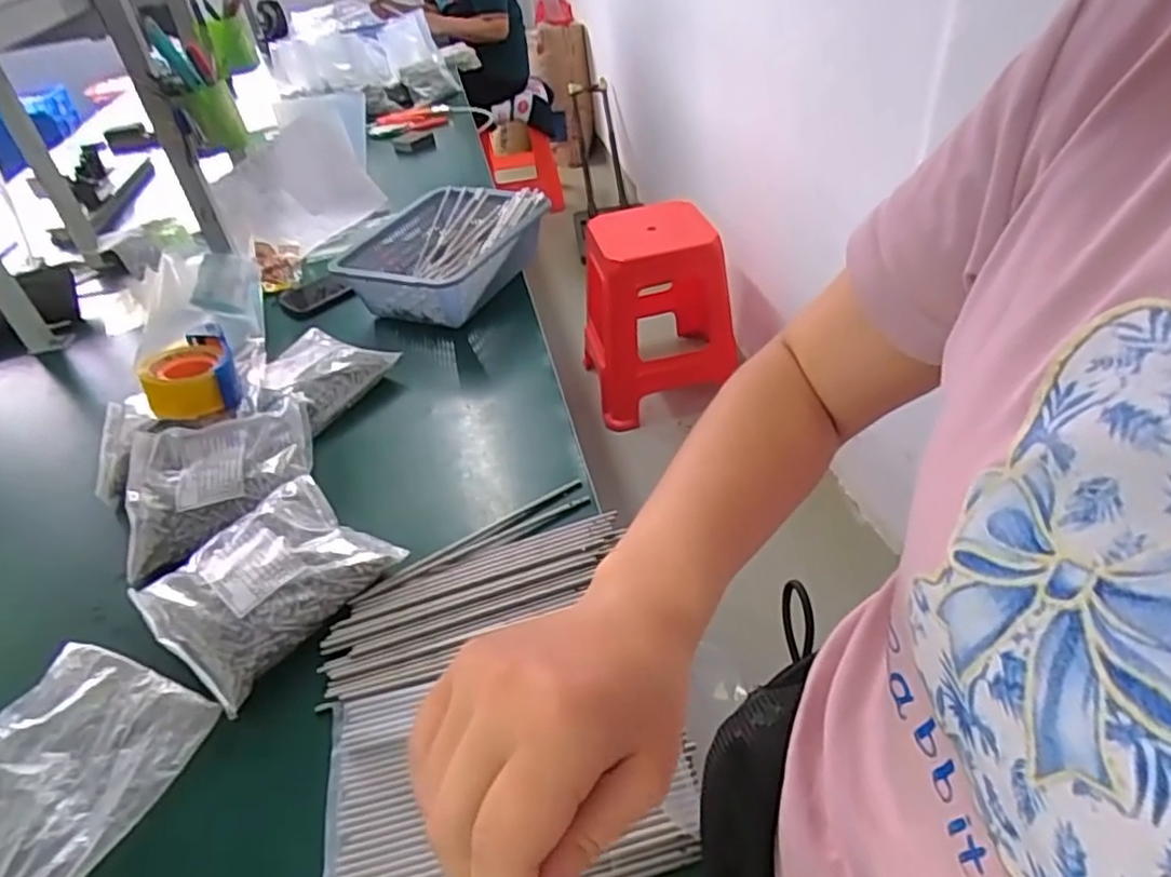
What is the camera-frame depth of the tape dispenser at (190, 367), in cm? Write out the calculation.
Edge pixels: (145, 395), (234, 360)
True span across the view ≈ 11.5 cm
Span in pixels = sqrt((234 - 145)^2 + (395 - 360)^2) = 96 px
Focal length ≈ 700 px
Depth = focal length * true span / span in pixels = 700 * 11.5 / 96 = 83.9 cm
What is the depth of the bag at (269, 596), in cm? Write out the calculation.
Edge pixels: (228, 716), (407, 550)
True span across the view ≈ 22.9 cm
Span in pixels = sqrt((407 - 228)^2 + (716 - 550)^2) = 244 px
Depth = focal length * true span / span in pixels = 700 * 22.9 / 244 = 65.7 cm
